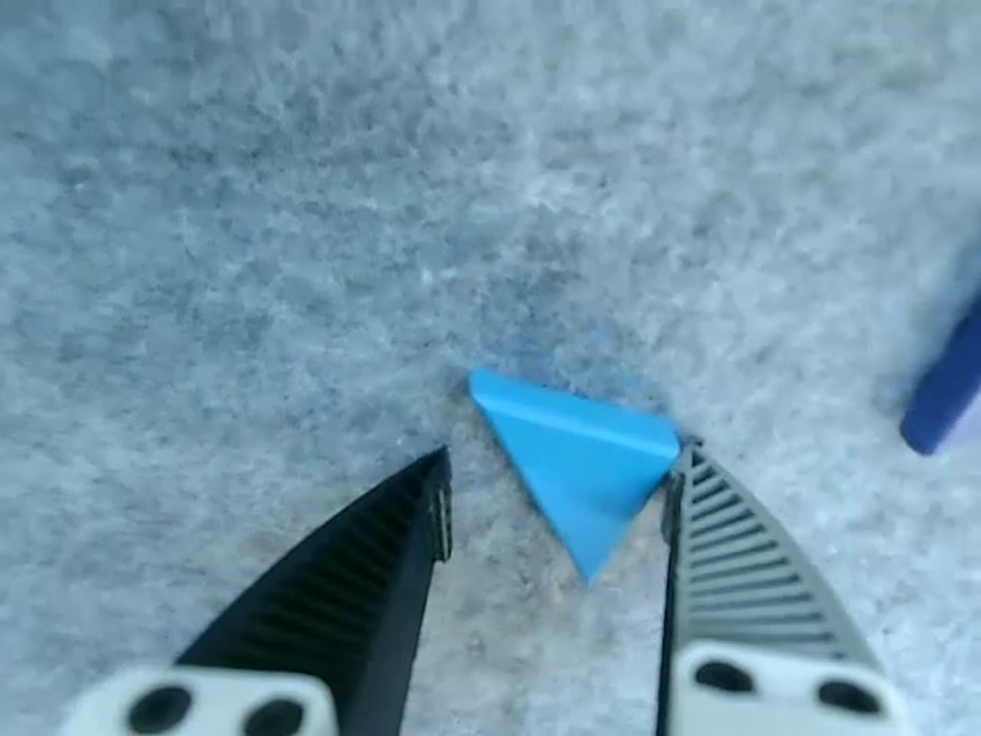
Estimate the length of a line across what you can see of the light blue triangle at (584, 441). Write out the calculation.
Physical span ≈ 2.1 cm
Edge pixels: (525, 479), (633, 410)
Apparent span = sqrt((633 - 525)^2 + (479 - 410)^2) = 128 px
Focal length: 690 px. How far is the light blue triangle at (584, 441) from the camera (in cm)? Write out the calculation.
Distance = focal length * physical span / apparent span = 690 * 2.1 / 128 = 11.3 cm
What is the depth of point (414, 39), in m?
0.08
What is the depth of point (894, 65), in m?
0.08
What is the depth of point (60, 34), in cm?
7.8
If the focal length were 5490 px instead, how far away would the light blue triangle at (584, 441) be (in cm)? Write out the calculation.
Distance = focal length * physical span / apparent span = 5490 * 2.1 / 128 = 90.1 cm
